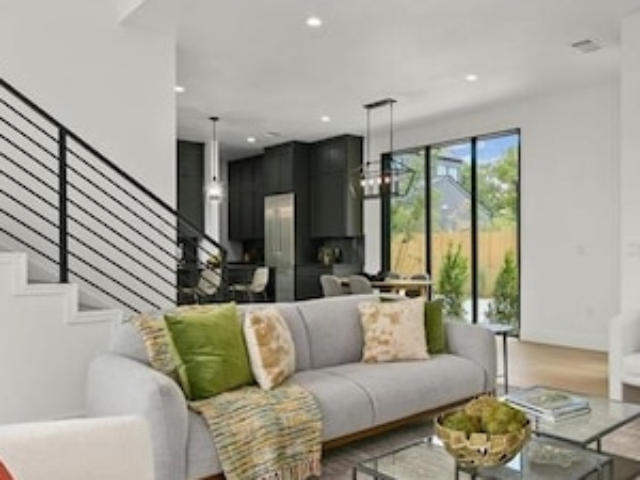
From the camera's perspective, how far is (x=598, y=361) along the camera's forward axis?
5460 mm

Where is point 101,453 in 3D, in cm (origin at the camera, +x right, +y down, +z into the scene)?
(-60, 62, 179)

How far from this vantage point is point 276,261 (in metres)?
10.1

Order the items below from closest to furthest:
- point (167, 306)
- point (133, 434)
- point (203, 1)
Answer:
point (133, 434), point (203, 1), point (167, 306)

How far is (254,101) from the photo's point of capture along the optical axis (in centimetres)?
754

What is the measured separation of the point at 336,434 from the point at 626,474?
145cm

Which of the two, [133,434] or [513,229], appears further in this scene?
[513,229]

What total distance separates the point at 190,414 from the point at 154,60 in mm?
3687

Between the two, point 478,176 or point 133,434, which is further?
point 478,176

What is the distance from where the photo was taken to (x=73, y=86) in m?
5.20

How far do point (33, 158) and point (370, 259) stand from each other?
17.5ft

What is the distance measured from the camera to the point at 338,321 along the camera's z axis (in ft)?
12.5

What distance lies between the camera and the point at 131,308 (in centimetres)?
550

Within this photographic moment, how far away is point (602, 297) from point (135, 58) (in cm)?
527

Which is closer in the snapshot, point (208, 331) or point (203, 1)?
point (208, 331)

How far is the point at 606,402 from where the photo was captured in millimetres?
2687

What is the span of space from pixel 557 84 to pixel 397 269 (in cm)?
386

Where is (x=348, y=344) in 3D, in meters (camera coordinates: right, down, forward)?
(0.22, 0.69, 3.80)

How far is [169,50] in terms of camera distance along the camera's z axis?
5.54 m

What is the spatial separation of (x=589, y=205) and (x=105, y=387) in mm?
5295

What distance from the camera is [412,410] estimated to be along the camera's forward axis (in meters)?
3.33

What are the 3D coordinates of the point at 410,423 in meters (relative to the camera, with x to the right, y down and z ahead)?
(0.59, 1.16, 3.53)

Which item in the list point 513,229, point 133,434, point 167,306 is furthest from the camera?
point 513,229
